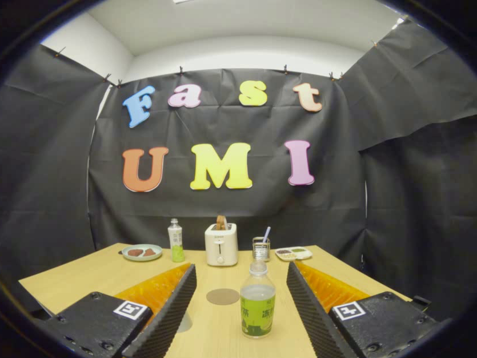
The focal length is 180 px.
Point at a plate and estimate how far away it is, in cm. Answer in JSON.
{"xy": [139, 258], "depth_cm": 65.6}
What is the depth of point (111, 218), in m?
0.941
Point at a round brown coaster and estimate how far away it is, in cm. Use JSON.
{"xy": [223, 297], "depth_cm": 44.8}
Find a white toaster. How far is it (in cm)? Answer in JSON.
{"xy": [220, 239], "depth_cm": 68.5}
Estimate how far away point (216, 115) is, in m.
1.042
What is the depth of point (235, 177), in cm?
102.1
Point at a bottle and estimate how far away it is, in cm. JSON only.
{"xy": [259, 289], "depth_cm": 24.7}
